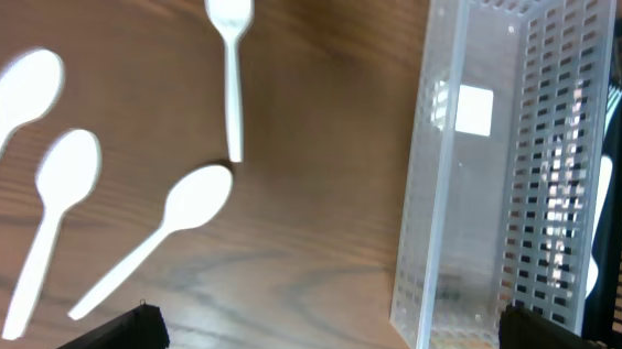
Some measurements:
Prompt: Is the gripper going to be short of the white plastic spoon at 24,89 even after moving 0.32 m in the direction it points? Return JSON.
Response: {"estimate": false}

Prompt: What is the two-direction offset between the gripper axis and the white plastic spoon at 24,89, in metres? Return JSON. Positive means right and down.
Response: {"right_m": -0.236, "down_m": -0.027}

